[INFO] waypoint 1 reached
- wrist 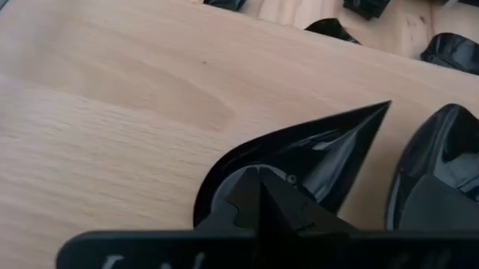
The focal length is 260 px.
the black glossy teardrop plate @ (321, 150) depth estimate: 11.8 cm
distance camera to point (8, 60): 13.0 cm
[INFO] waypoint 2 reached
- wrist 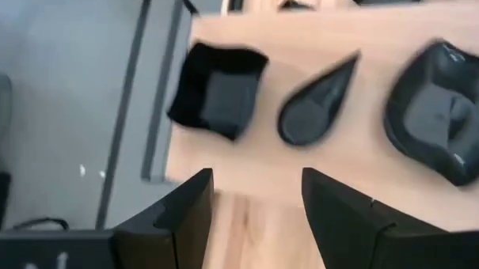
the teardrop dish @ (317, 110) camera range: 23.3 cm
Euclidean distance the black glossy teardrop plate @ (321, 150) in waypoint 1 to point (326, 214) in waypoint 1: 5.5 cm
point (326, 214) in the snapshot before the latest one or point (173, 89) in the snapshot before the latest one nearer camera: point (326, 214) in the snapshot before the latest one
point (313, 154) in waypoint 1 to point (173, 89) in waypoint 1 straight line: 7.7 cm
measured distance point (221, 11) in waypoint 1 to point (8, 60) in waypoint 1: 11.8 cm
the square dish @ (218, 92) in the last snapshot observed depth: 26.2 cm
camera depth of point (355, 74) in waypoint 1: 14.9 cm
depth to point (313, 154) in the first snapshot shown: 11.8 cm
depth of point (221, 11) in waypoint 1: 15.8 cm
